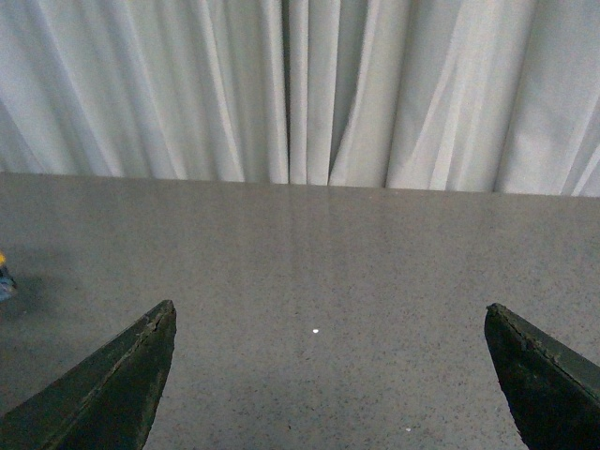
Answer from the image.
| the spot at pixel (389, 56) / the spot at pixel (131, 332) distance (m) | 0.576 |
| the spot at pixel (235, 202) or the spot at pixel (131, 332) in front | spot at pixel (131, 332) |
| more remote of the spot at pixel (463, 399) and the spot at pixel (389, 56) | spot at pixel (389, 56) |
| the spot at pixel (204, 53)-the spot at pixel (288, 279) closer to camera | spot at pixel (288, 279) |
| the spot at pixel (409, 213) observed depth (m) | 0.599 |
